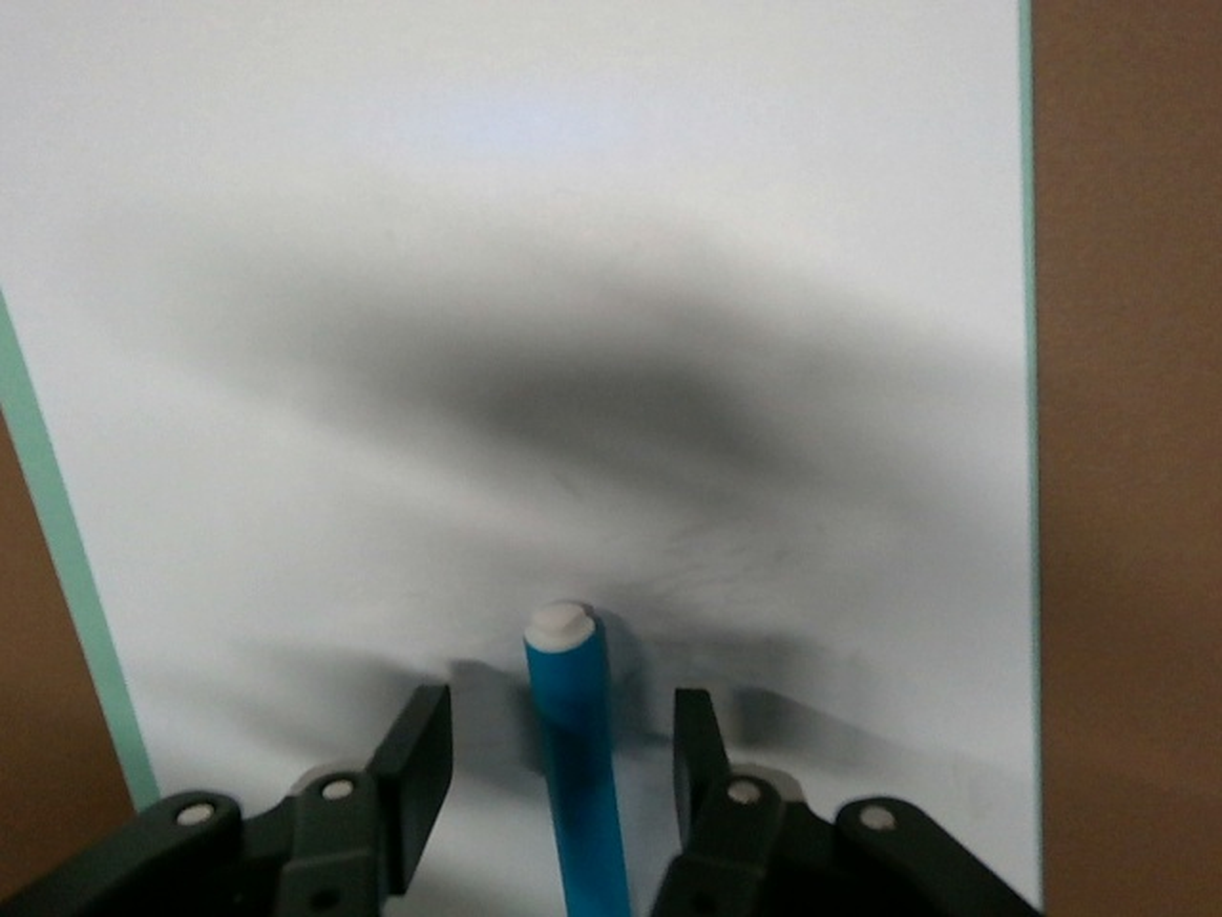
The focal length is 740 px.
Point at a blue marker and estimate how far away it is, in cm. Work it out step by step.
Pixel: (566, 650)
Endpoints: (546, 764), (612, 757)
Size in pixels = sqrt((612 - 546)^2 + (764 - 757)^2) = 66 px
Physical size ≈ 1.5 cm
Distance from the camera = focal length * physical size / size in pixels = 740 * 1.5 / 66 = 16.8 cm
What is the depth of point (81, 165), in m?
0.153
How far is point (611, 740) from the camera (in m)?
0.174
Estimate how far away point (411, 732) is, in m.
0.136
